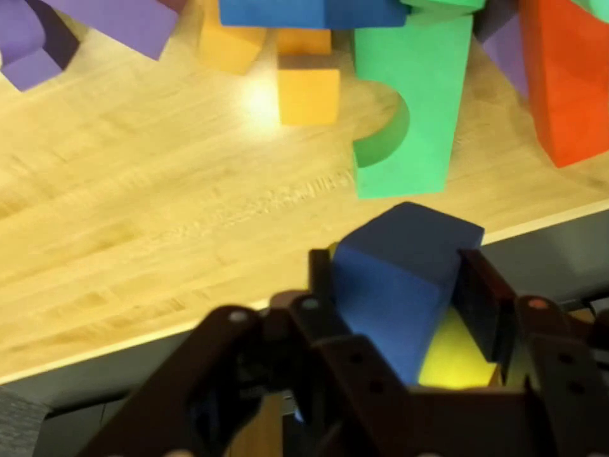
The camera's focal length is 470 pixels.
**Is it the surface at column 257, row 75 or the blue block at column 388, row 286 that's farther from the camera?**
Looks like the surface at column 257, row 75.

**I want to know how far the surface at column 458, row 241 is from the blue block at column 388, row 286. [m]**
It's about 0.040m.

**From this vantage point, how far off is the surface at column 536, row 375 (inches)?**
Close to 3.5in.

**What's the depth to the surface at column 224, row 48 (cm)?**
Roughly 29.3cm from the viewpoint.

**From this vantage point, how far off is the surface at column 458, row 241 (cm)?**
It's roughly 17.2cm from the lens.

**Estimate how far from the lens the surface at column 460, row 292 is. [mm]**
I'd estimate 162mm.

